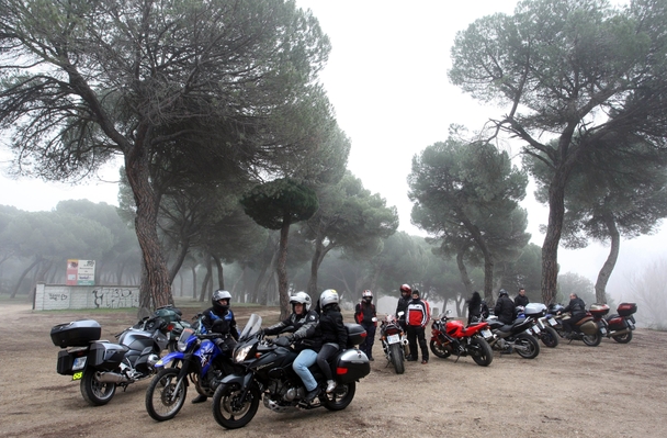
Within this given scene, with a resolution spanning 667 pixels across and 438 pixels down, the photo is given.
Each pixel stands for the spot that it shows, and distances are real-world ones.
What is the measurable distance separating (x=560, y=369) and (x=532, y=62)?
37.8 feet

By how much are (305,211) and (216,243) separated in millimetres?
11955

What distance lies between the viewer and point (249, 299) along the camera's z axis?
5241 centimetres

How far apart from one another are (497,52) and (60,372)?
16.7 metres

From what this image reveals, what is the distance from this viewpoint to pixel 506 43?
52.4ft

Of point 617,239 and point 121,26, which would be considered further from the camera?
point 617,239

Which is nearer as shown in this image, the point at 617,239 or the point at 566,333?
the point at 566,333

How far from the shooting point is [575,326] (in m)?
10.9

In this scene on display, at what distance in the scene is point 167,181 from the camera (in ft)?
56.1

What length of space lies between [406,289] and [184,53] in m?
8.26

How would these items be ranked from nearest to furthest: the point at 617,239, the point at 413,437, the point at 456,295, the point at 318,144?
the point at 413,437, the point at 318,144, the point at 617,239, the point at 456,295

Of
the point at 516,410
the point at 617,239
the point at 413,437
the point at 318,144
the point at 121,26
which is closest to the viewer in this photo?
the point at 413,437

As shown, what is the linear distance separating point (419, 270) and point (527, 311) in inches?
1277

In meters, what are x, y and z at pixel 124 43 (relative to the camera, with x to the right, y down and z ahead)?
(-5.14, -4.31, 10.82)

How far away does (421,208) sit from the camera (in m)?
27.9

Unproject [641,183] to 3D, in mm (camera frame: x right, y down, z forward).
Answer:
(12297, -1405, 17613)

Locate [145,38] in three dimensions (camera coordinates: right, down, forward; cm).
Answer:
(-469, -448, 1096)

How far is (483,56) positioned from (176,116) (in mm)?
11752

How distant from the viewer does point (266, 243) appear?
3149 cm

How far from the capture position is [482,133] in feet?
55.3

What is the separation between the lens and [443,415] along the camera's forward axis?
15.4 feet

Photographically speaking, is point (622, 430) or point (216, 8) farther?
point (216, 8)

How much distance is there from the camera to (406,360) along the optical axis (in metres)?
8.72
